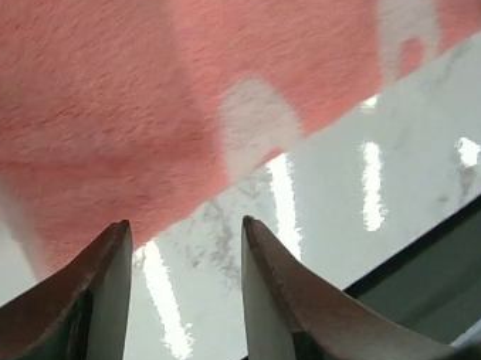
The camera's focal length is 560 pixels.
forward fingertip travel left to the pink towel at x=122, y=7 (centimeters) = 5
